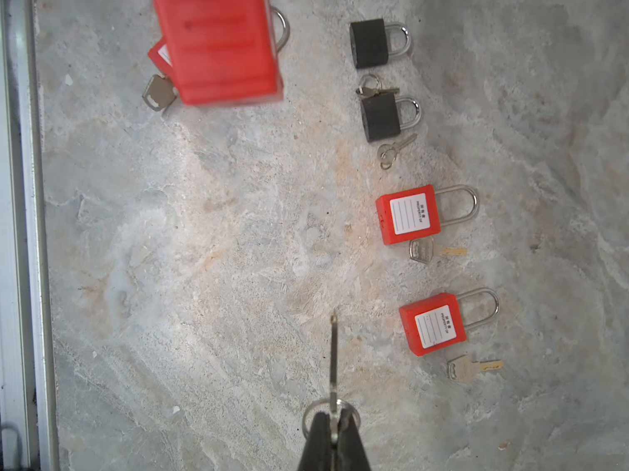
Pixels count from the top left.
The padlock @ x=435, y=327 is the target; the vertical direction the key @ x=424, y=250 needs to travel in the image is down.
the way the padlock has to move sideways to be horizontally centred in the shot: left.
To reach the horizontal middle of the picture, the key must slide left.
